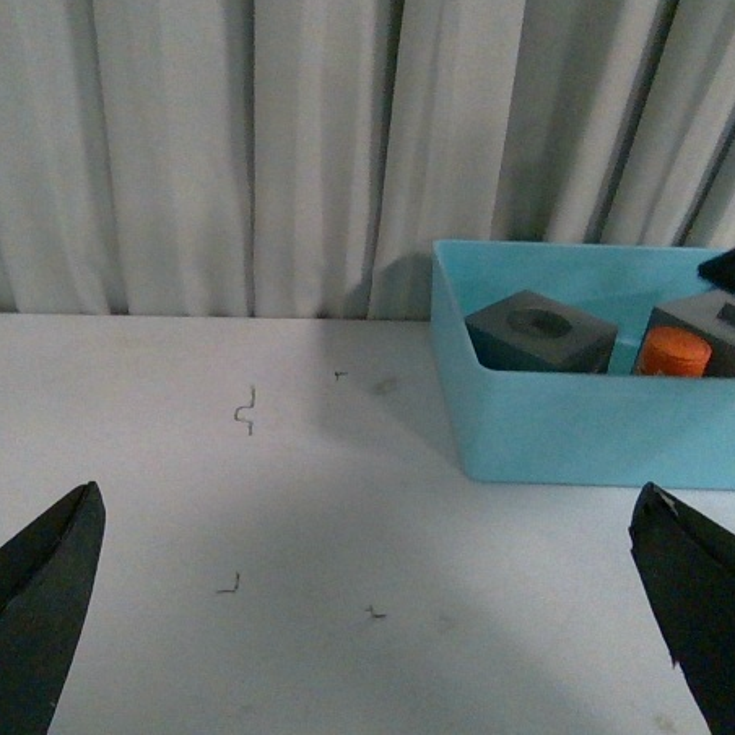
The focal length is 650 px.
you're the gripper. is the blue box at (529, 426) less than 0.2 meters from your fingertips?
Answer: no
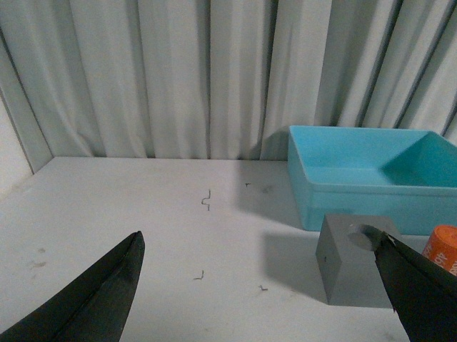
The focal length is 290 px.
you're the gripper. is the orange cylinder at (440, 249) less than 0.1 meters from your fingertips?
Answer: no
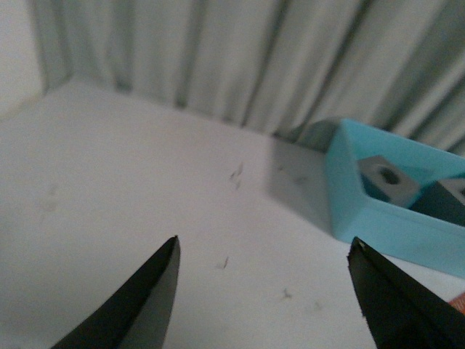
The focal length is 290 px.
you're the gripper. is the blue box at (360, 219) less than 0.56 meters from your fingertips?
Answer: yes
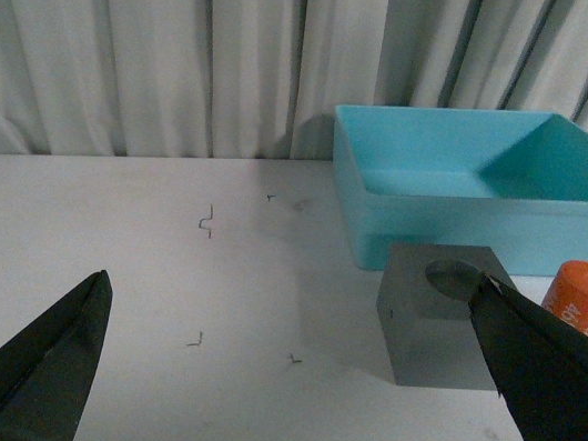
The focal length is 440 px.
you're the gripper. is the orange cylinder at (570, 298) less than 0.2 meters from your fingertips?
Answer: no
